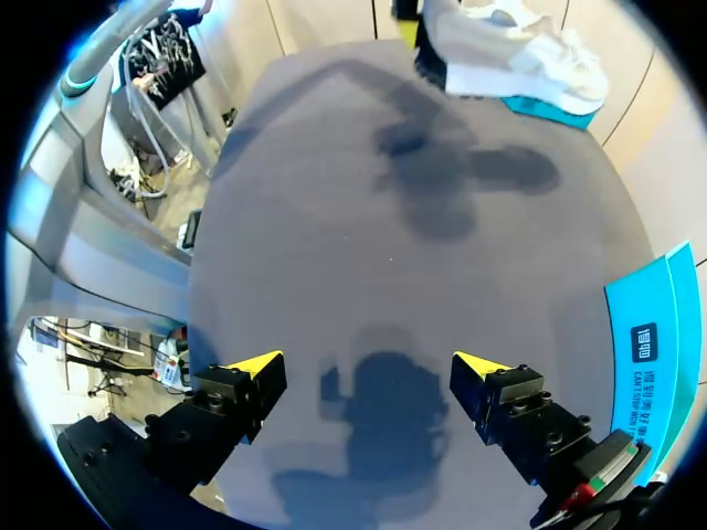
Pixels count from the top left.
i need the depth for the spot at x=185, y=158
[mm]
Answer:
1558 mm
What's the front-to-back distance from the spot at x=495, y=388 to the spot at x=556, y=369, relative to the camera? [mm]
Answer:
139 mm
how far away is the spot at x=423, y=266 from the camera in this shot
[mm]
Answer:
263 mm
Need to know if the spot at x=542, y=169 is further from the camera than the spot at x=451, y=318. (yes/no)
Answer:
yes
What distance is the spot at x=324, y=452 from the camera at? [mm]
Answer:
204 mm
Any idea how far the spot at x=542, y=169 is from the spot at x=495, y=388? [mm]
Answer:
416 mm
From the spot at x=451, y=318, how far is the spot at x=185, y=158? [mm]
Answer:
2606 mm
